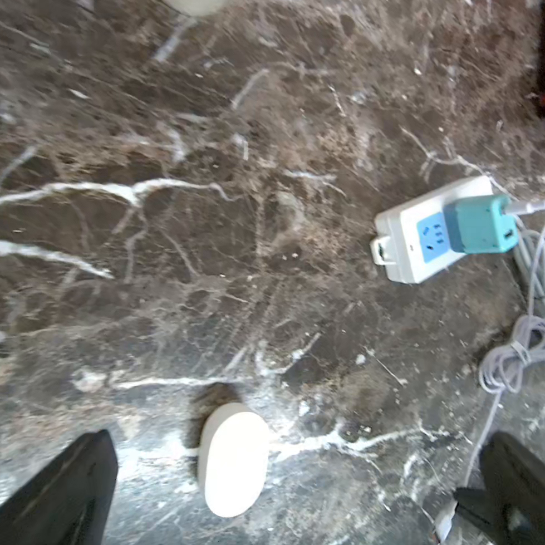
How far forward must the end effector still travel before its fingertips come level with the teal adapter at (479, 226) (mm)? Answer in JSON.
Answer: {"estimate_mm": 208}
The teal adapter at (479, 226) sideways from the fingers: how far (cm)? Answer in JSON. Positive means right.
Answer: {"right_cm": 14.7}
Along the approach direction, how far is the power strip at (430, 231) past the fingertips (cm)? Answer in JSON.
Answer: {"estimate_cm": 22.2}
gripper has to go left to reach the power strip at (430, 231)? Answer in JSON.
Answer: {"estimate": false}
